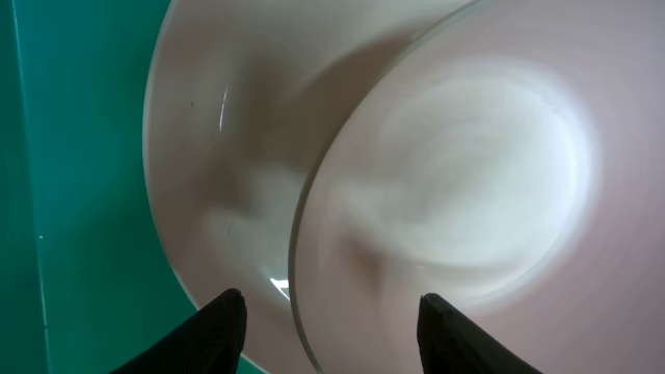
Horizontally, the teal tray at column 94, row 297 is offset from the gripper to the left.
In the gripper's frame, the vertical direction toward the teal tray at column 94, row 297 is down.
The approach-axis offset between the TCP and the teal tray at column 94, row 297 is 26 mm.
